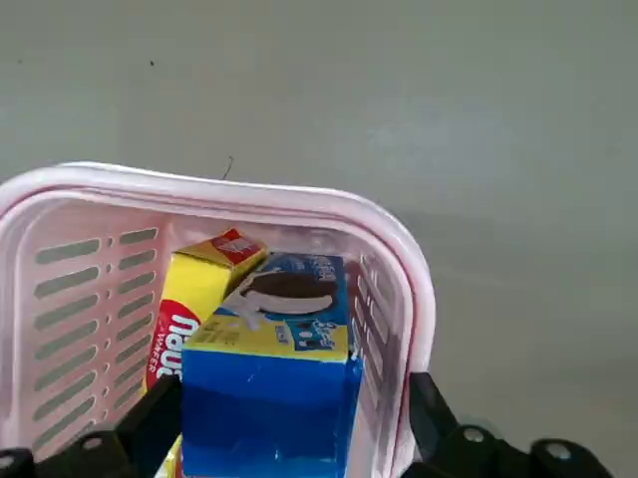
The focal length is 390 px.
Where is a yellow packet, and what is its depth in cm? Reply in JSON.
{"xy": [189, 309], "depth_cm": 22.2}
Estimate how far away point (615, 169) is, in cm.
28.9
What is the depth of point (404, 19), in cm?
28.0
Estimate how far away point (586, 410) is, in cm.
31.7
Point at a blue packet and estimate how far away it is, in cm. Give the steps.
Location: (268, 397)
Edge pixels: (182, 364), (361, 364)
Apparent span = 361 - 182 = 179 px
Actual span ≈ 6.4 cm
Distance = focal length × actual span / apparent span = 390 × 6.4 / 179 = 13.9 cm
